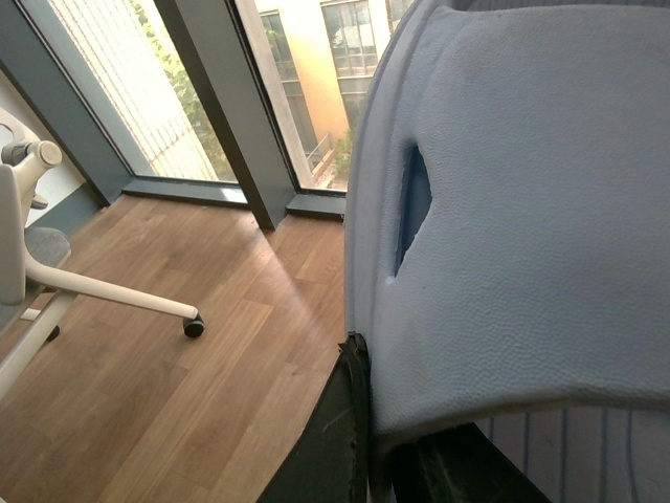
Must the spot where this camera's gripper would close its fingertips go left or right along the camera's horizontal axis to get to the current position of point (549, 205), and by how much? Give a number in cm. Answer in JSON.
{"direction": "right", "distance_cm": 2.4}

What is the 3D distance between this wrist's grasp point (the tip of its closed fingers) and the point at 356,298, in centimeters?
1.4

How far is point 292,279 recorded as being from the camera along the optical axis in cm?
106.1

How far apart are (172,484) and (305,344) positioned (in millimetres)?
351

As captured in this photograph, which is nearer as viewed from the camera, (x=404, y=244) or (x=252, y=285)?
(x=404, y=244)

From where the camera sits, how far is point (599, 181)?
0.206 ft

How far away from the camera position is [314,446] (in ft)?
0.21

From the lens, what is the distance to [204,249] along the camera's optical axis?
1.25 metres

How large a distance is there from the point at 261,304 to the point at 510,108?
3.209ft

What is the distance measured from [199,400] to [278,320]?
0.782 feet

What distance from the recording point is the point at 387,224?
8.4cm

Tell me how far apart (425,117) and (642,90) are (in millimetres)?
35

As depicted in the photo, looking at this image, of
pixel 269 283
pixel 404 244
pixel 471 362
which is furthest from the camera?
pixel 269 283

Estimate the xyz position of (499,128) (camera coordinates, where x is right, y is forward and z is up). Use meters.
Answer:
(0.028, 0.071, 0.022)

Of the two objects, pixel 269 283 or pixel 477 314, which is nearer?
pixel 477 314

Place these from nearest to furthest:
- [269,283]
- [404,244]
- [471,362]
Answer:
1. [471,362]
2. [404,244]
3. [269,283]

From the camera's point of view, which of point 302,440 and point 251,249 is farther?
point 251,249

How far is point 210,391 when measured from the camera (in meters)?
0.86

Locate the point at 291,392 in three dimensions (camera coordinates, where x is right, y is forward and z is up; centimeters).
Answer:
(-8.3, 80.9, -26.1)

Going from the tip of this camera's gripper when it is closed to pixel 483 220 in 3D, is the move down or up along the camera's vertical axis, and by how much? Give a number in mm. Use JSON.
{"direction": "up", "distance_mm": 27}

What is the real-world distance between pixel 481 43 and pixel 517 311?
0.174 ft

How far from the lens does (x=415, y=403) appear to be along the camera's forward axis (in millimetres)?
65

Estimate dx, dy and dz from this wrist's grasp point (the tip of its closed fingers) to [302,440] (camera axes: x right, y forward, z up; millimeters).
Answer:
(-14, -37, -7)

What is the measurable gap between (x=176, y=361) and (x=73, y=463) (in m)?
0.27

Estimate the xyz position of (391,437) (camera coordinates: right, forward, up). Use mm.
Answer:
(9, 69, -30)

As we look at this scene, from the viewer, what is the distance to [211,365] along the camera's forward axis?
0.91 meters

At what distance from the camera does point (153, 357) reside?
3.184 feet
